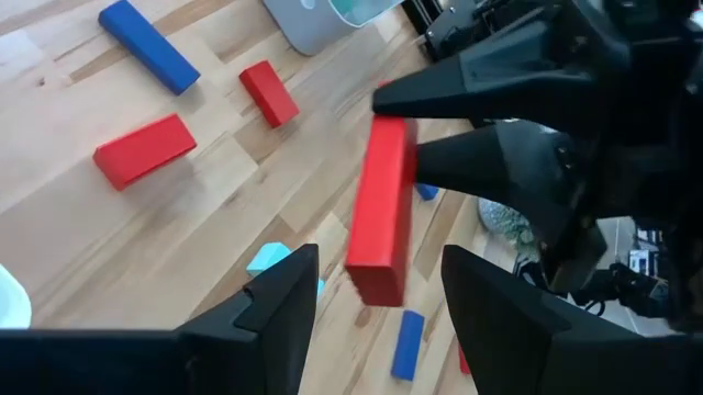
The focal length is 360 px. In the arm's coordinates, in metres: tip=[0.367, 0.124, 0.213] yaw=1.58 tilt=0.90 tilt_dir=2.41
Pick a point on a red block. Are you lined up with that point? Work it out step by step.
Red block: pixel (382, 209)
Spot straight below the gripper: (386, 262)
Gap right in the image ≈ 0.001 m
Gap up in the image ≈ 0.018 m
Image right, in the arm's axes = (cos(yaw), sin(yaw)) = (cos(1.58), sin(1.58)) = (-0.009, 1.000)
Image up, in the arm's axes = (-sin(yaw), cos(yaw)) = (-1.000, -0.009)
Move = gap right × image right + gap up × image up = 0.001 × (-0.009, 1.000) + 0.018 × (-1.000, -0.009) = (-0.018, 0.001) m
Target = tip + move = (0.367, 0.124) + (-0.018, 0.001) = (0.349, 0.125) m
Length of the move = √((-0.018)² + 0.001²) = 0.018 m
Lined up (within 0.02 m)? 0.018 < 0.02, so yes
